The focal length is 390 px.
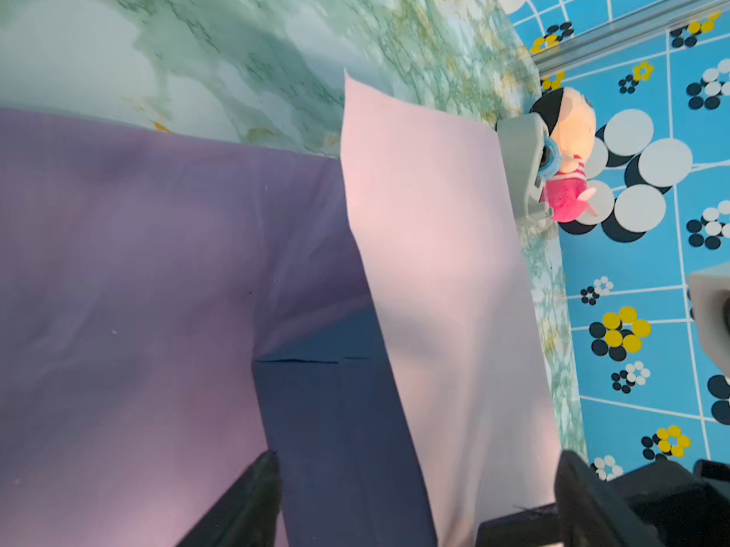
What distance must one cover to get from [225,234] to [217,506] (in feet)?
0.320

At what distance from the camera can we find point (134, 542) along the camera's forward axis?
0.417 feet

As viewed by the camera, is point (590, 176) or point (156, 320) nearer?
point (156, 320)

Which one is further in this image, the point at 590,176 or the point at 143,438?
the point at 590,176

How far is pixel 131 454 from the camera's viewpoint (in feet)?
0.420

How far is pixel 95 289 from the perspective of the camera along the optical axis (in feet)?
0.407

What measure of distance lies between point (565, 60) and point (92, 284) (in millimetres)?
798

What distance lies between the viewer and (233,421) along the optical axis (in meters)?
0.153

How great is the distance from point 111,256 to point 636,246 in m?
0.731

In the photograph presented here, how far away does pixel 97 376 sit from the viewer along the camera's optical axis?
12.3cm

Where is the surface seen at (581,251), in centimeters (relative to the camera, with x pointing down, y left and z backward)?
(-3.9, -40.2, -66.4)

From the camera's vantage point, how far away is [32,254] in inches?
4.51

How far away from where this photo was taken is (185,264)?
144 millimetres

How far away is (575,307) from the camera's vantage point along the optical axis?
671 mm

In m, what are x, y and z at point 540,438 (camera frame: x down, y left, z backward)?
(0.070, -0.080, -0.170)

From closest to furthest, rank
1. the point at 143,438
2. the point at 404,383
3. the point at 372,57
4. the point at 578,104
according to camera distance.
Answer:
the point at 404,383
the point at 143,438
the point at 372,57
the point at 578,104

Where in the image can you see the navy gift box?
(348, 437)

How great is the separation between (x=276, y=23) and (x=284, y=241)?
0.099 meters
